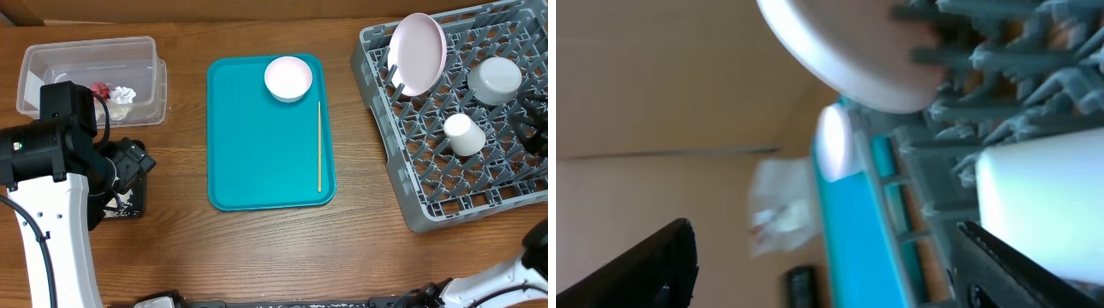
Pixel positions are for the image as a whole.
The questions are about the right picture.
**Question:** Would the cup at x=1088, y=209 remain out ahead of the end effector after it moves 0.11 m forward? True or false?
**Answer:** False

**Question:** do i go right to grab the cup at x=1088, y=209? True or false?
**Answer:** True

